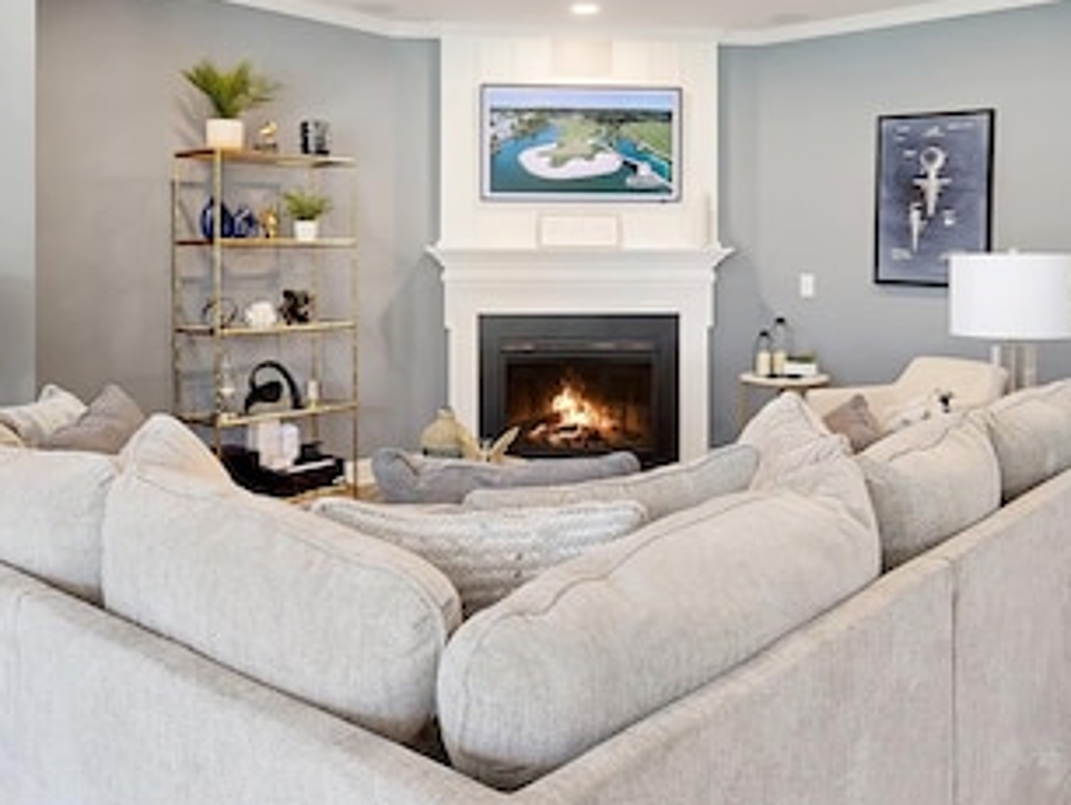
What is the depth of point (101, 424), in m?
2.520
